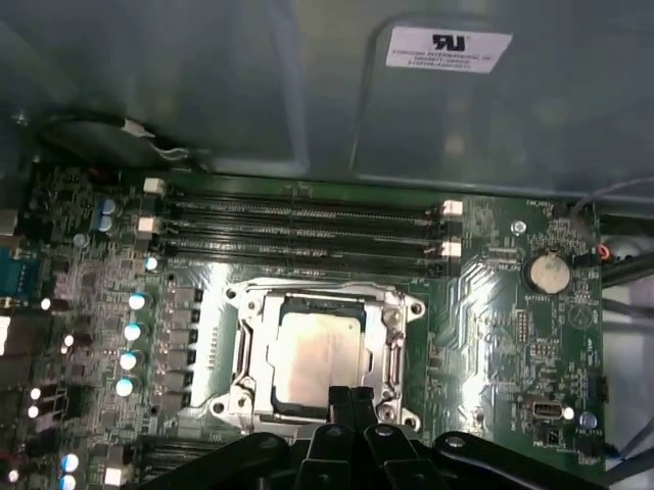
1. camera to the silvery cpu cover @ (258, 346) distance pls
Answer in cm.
~20 centimeters.
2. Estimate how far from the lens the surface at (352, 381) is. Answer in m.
~0.19 meters.
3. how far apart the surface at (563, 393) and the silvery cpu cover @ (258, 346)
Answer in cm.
~15 centimeters.
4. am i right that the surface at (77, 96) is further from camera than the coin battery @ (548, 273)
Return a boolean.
False
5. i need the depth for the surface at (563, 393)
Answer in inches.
~8 inches.
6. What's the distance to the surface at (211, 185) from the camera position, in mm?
~215 millimeters.
